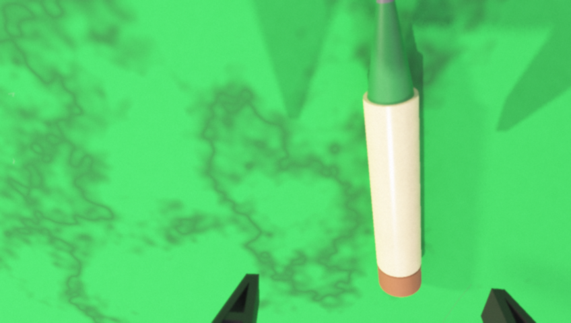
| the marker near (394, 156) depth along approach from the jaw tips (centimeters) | 3.3 |
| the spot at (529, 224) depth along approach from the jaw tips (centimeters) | 4.9 |
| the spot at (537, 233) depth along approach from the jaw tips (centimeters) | 4.9 |
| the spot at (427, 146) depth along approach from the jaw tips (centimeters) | 4.9 |
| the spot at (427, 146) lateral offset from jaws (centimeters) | right: 2.2 |
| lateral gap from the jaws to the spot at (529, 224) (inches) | right: 2.6 |
